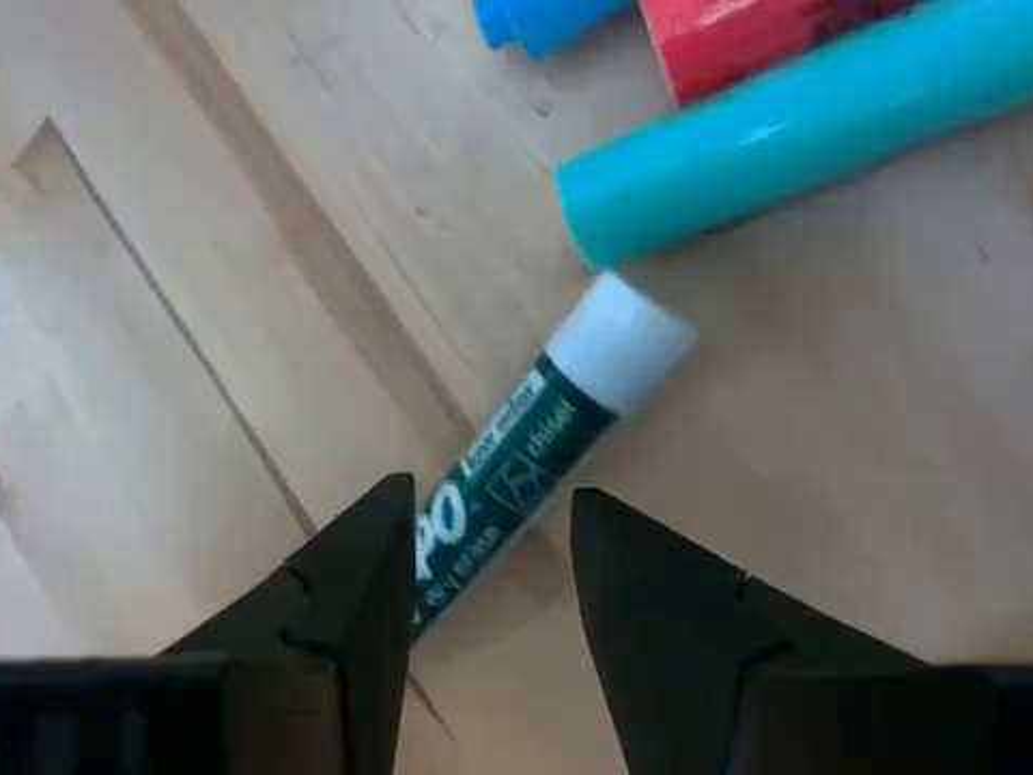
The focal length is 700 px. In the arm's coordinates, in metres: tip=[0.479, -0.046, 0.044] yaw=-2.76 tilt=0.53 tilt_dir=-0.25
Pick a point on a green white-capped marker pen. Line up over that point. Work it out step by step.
Green white-capped marker pen: at (530, 466)
Spot straight below the gripper: (518, 501)
Gap right in the image ≈ 0.002 m
Gap up in the image ≈ 0.007 m
Image right, in the arm's axes = (cos(yaw), sin(yaw)) = (cos(-2.76), sin(-2.76)) = (-0.928, -0.372)
Image up, in the arm's axes = (-sin(yaw), cos(yaw)) = (0.372, -0.928)
Move = gap right * image right + gap up * image up = 0.002 * (-0.928, -0.372) + 0.007 * (0.372, -0.928) = (0.001, -0.007) m
Goal = tip + move = (0.479, -0.046) + (0.001, -0.007) = (0.480, -0.053) m
Length of the move = sqrt(0.001^2 + (-0.007)^2) = 0.007 m
Lined up before the move (within 0.02 m)? 0.007 < 0.02, so yes
